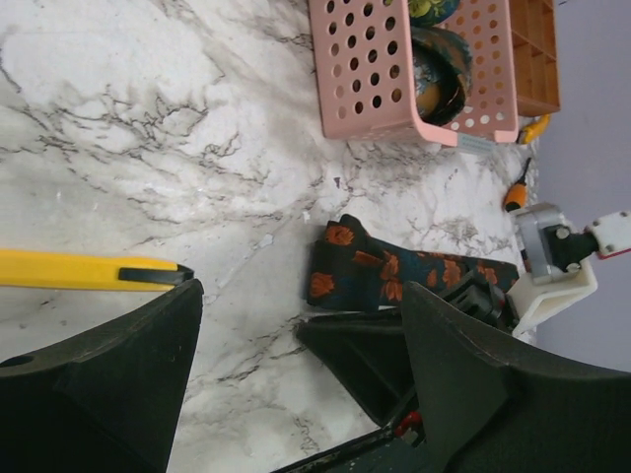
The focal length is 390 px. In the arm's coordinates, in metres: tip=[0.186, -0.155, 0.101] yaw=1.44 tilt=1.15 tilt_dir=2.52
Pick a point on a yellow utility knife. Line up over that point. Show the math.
Yellow utility knife: at (23, 268)
Going straight down, the gripper lands at: (184, 282)
Error right in the picture ≈ -0.075 m
Error up in the picture ≈ 0.008 m
Picture right, in the arm's axes = (cos(yaw), sin(yaw)) = (cos(1.44), sin(1.44)) = (0.130, 0.991)
Picture up, in the arm's axes = (-sin(yaw), cos(yaw)) = (-0.991, 0.130)
Move = error right * picture right + error up * picture up = -0.075 * (0.130, 0.991) + 0.008 * (-0.991, 0.130) = (-0.018, -0.073) m
New position = tip + move = (0.186, -0.155) + (-0.018, -0.073) = (0.168, -0.228) m
Length of the move = sqrt((-0.018)^2 + (-0.073)^2) = 0.075 m
Lined up to begin with (within 0.02 m)? 0.075 >= 0.02, so no
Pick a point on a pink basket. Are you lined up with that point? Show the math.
Pink basket: at (365, 74)
Going straight down, the gripper lands at: (184, 282)
Error right in the picture ≈ 0.100 m
Error up in the picture ≈ 0.137 m
Picture right, in the arm's axes = (cos(yaw), sin(yaw)) = (cos(1.44), sin(1.44)) = (0.130, 0.991)
Picture up, in the arm's axes = (-sin(yaw), cos(yaw)) = (-0.991, 0.130)
Move = error right * picture right + error up * picture up = 0.100 * (0.130, 0.991) + 0.137 * (-0.991, 0.130) = (-0.123, 0.117) m
New position = tip + move = (0.186, -0.155) + (-0.123, 0.117) = (0.063, -0.038) m
Length of the move = sqrt((-0.123)^2 + 0.117^2) = 0.170 m
Lined up (within 0.02 m)? 0.170 >= 0.02, so no
